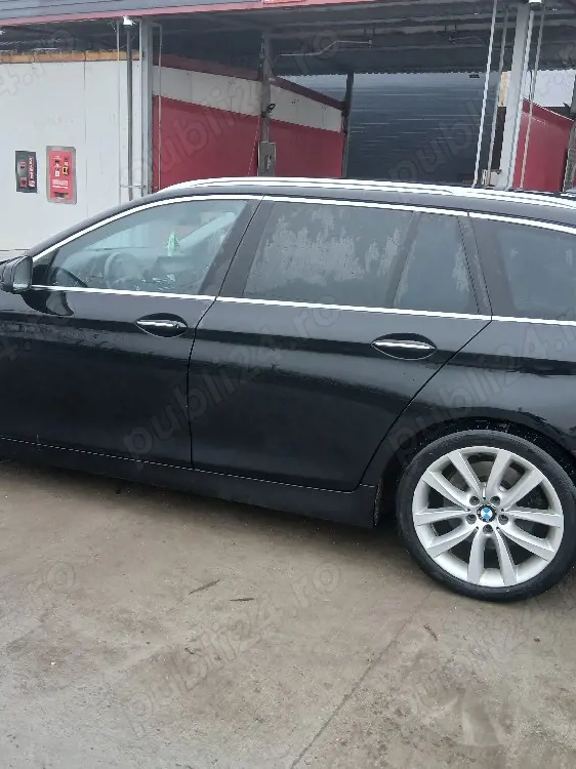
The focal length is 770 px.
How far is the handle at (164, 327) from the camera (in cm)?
298.9
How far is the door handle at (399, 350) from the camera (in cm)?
267.7
